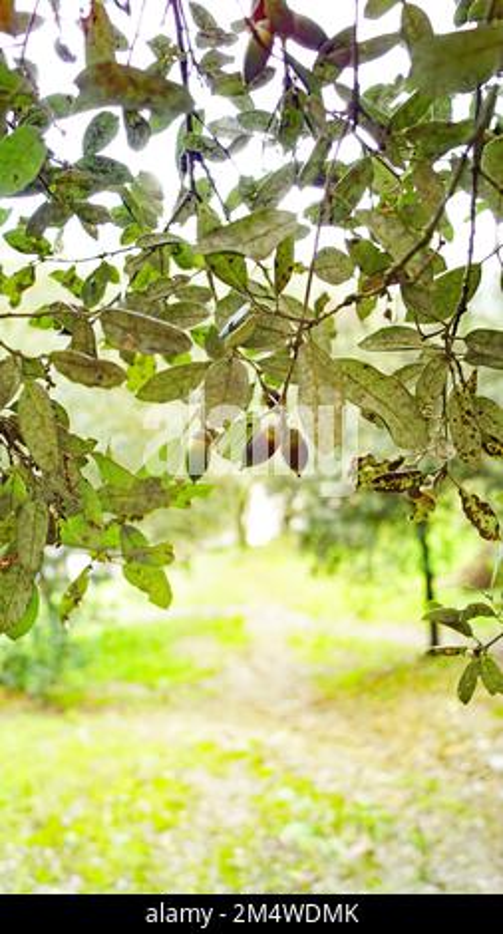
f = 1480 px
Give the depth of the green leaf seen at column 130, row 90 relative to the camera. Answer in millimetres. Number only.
568
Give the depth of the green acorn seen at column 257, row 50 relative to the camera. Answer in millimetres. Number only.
668
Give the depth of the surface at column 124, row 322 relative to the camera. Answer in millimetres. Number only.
636
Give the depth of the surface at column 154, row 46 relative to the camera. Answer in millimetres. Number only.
854
